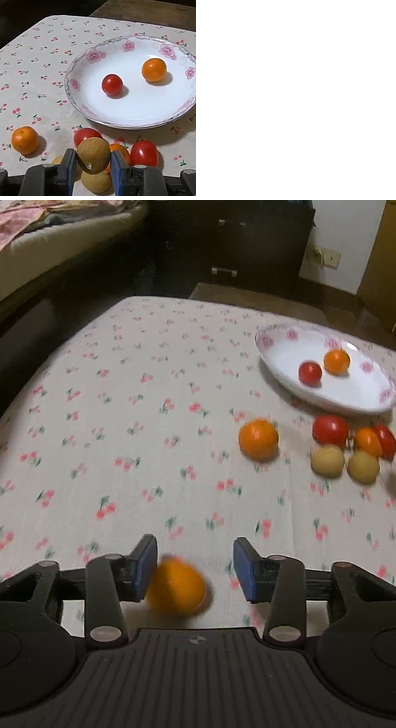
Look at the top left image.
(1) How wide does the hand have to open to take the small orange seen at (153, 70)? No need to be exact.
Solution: 36 millimeters
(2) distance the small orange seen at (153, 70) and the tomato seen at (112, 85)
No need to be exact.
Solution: 62 millimeters
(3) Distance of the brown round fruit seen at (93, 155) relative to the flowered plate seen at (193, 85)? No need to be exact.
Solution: 200 millimeters
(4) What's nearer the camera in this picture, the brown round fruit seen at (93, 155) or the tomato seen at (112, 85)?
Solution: the brown round fruit
